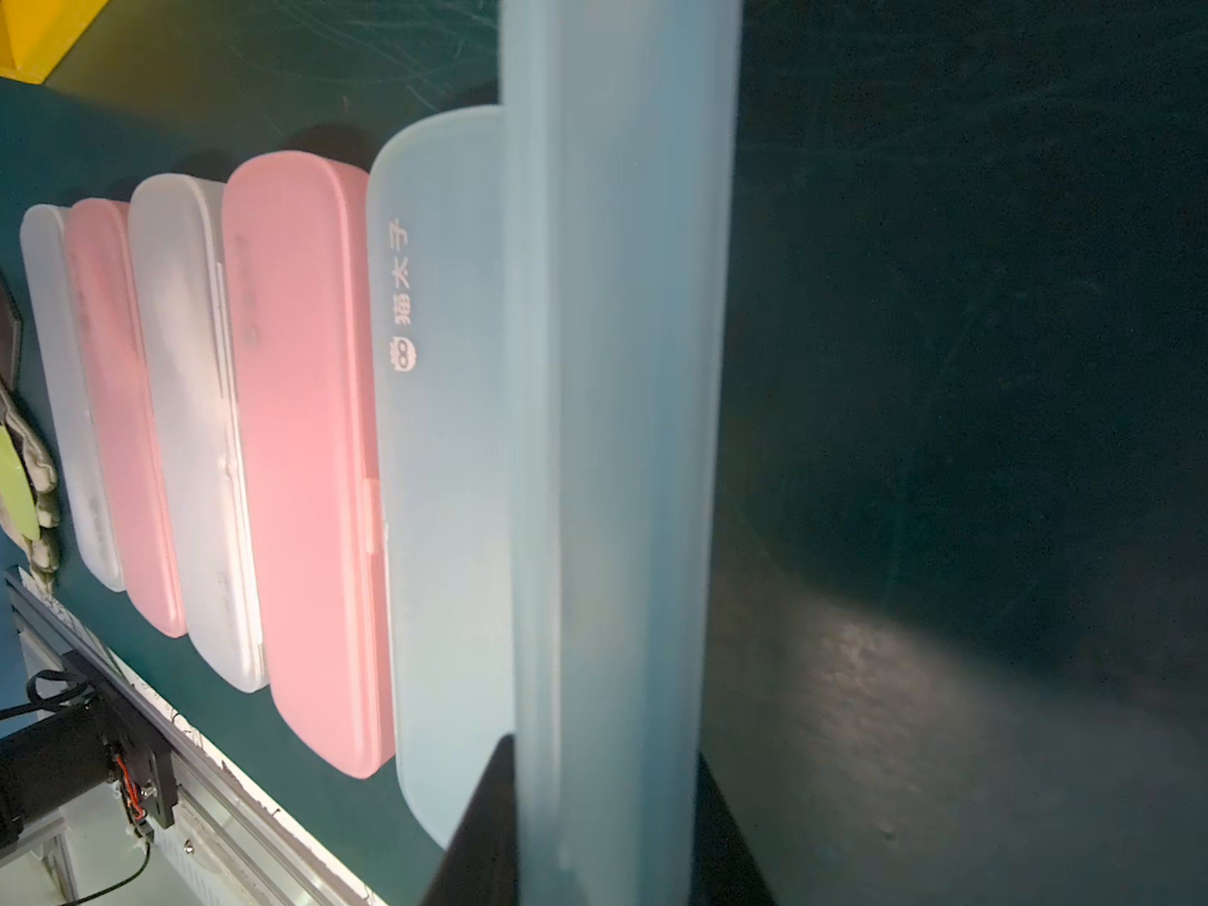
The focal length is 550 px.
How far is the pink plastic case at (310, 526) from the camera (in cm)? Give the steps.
Real size ≈ 21.4 cm
Edge pixels: (292, 152), (321, 755)
Apparent size = √((321 − 292)² + (755 − 152)²) = 604 px
Distance from the camera = focal length × real size / apparent size = 550 × 21.4 / 604 = 19.5 cm
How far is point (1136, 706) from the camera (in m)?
0.10
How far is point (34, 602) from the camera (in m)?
0.55
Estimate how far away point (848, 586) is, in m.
0.12
